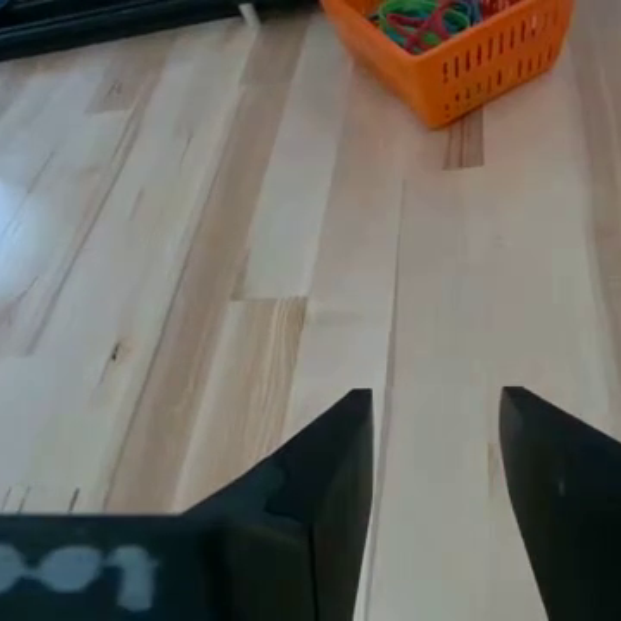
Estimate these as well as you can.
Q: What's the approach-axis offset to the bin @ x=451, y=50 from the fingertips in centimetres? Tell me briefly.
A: 21.1 cm along the approach axis.
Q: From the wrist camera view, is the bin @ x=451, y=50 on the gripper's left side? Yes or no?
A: No
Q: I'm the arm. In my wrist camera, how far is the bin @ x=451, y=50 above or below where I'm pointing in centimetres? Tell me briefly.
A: It's 8.5 cm up.
